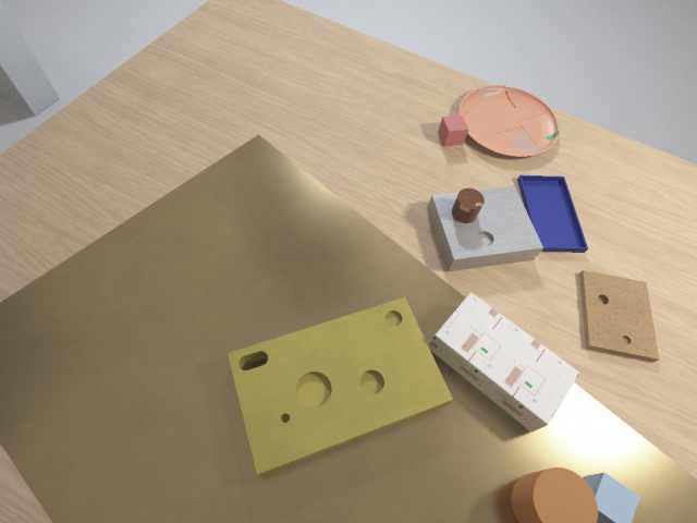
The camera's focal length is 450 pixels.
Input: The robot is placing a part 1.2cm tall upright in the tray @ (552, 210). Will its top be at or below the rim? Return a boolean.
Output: false
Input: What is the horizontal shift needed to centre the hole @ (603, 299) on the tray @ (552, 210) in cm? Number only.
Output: 13.4
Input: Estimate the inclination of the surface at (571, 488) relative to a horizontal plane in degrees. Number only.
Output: 0
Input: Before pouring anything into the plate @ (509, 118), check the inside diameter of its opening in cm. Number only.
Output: 14.7
